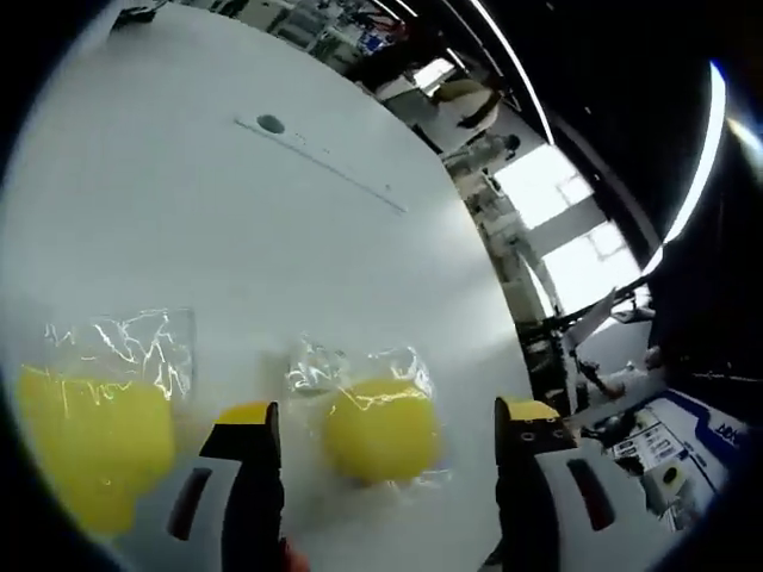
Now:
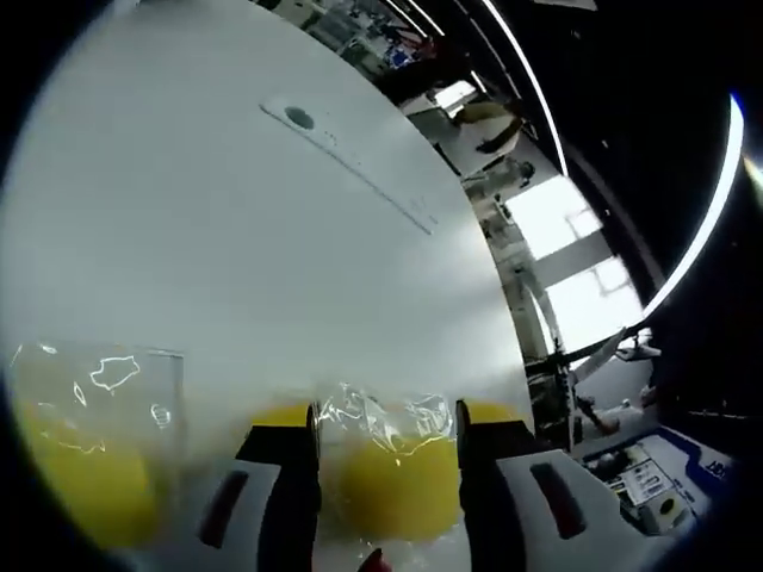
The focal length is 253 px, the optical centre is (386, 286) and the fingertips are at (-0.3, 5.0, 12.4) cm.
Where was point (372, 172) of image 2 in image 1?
[345, 164]
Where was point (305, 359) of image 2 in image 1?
[295, 323]
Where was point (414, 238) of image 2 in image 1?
[394, 223]
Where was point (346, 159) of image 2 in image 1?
[319, 155]
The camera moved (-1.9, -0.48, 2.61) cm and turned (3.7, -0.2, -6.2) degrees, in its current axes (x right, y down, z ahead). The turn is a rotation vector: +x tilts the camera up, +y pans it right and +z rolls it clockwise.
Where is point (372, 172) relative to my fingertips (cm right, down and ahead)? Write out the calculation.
Match in image 1: (345, 164)
Lens distortion: too large to triangulate
Depth ≈ 30.5 cm
Right of the camera ≈ -1.8 cm
Down from the camera ≈ -14.8 cm
From the fingertips = (right, down, depth) - fingertips = (-1.8, -14.8, 30.5) - (-0.3, 5.0, 12.4) = (-1.5, -19.8, 18.1) cm
Between the fingers? no
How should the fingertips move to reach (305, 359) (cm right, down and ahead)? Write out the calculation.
Match in image 1: (295, 323)
Lens distortion: too large to triangulate
Depth ≈ 13.3 cm
Right of the camera ≈ -4.6 cm
Down from the camera ≈ 4.1 cm
From the fingertips = (right, down, depth) - fingertips = (-4.6, 4.1, 13.3) - (-0.3, 5.0, 12.4) = (-4.3, -0.9, 0.9) cm
Between the fingers? maybe
